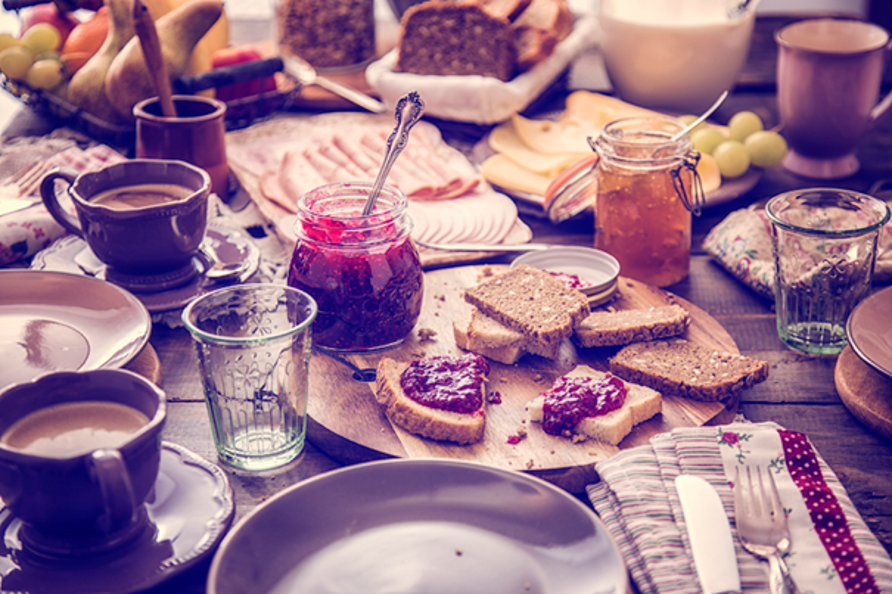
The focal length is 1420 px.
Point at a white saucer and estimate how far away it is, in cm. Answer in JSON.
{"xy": [158, 301], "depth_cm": 90.7}
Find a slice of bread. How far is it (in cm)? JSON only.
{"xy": [687, 369], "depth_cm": 84.1}
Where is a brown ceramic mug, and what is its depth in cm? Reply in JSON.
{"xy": [136, 212], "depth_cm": 88.2}
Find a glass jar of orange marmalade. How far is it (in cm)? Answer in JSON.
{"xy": [646, 198], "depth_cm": 95.2}
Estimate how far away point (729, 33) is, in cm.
122.3
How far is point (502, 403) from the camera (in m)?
0.828
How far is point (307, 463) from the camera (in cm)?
79.9
